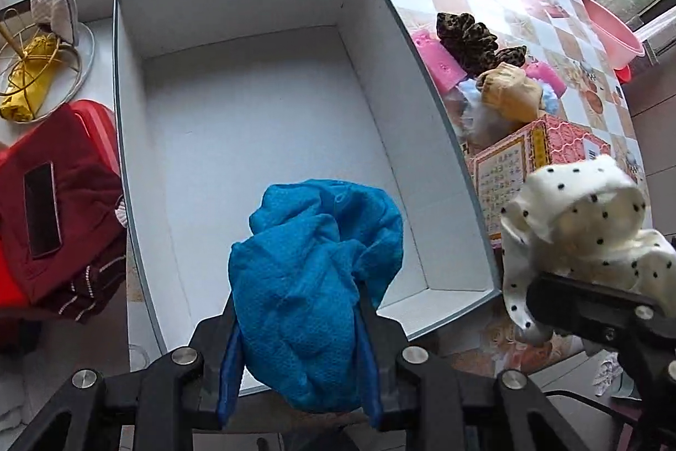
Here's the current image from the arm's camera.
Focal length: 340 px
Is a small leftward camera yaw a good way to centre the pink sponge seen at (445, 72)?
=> no
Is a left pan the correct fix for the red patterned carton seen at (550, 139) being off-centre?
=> no
